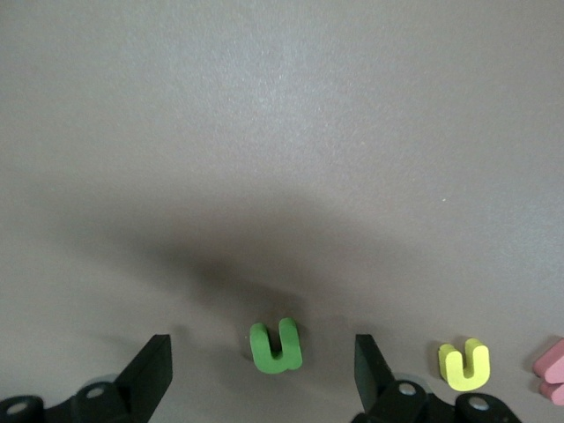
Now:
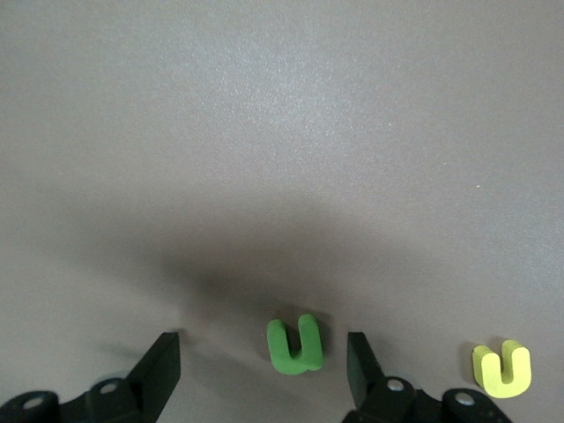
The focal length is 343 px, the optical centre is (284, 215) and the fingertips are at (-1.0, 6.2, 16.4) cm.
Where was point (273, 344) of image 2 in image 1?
[256, 346]
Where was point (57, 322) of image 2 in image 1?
[57, 314]
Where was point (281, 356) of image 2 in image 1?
[263, 356]
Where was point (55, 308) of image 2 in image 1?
[55, 302]
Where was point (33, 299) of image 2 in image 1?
[33, 292]
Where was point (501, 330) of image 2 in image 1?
[464, 330]
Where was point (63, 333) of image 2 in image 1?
[62, 326]
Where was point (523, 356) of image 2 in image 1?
[482, 353]
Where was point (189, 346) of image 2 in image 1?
[182, 340]
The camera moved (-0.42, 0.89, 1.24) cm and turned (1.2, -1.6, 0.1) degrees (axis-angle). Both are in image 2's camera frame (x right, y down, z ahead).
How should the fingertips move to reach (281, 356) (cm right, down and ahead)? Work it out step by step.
Match in image 1: (263, 356)
Lens distortion: small
Without the rotation = (263, 356) rotated by (-1.2, 1.6, -0.1) degrees = (273, 364)
Disparity in x = 273 - 281 = -8 px, too small to triangulate
Estimated depth ≈ 15.1 cm
Right of the camera = (x - centre x) × depth / focal length = (281 - 284) × 15.1 / 343 = -0.1 cm
Down from the camera = (y - centre y) × depth / focal length = (356 - 215) × 15.1 / 343 = 6.2 cm
From the fingertips = (right, down, depth) - fingertips = (-0.1, 6.2, 15.1) - (-1.0, 6.2, 16.4) = (0.9, 0.0, -1.3) cm
Between the fingers? yes
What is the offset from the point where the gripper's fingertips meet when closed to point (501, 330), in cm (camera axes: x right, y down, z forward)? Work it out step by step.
Match in image 1: (464, 330)
Lens distortion: small, but the shift is too small to rely on once the turn is undone
Estimated depth ≈ 16.2 cm
Right of the camera ≈ 10.4 cm
Down from the camera ≈ 5.5 cm
From the fingertips = (right, down, depth) - fingertips = (10.4, 5.5, 16.2) - (-1.0, 6.2, 16.4) = (11.4, -0.7, -0.2) cm
Between the fingers? no
